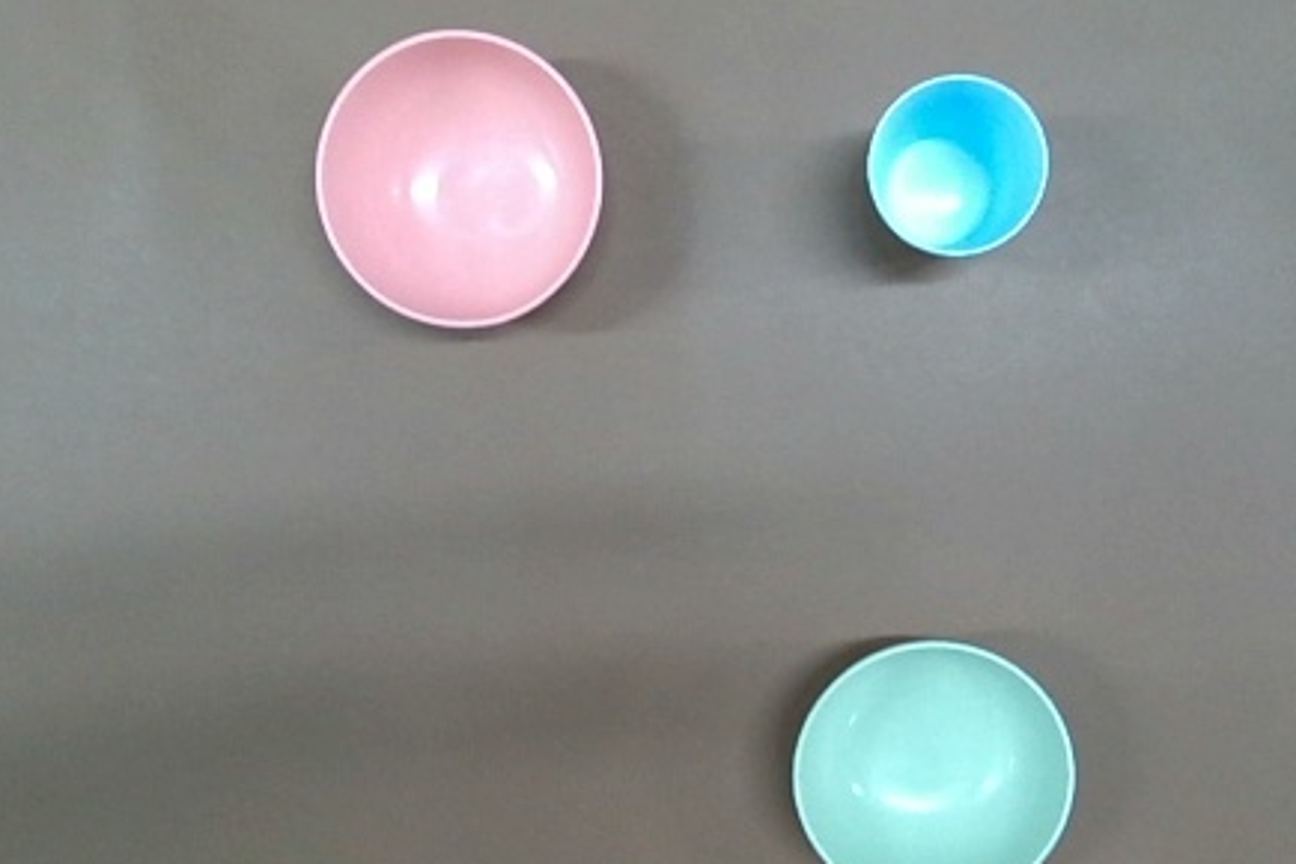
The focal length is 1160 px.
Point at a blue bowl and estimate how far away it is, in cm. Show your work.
Position in the image: (960, 153)
Edge pixels: (868, 165), (1047, 165)
Size in the image = 1047 - 868 = 179 px
Physical size ~ 8.2 cm
Distance = focal length * physical size / size in the image = 1160 * 8.2 / 179 = 53.1 cm
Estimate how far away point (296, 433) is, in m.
0.597
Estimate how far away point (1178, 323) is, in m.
0.568
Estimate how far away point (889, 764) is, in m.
0.592
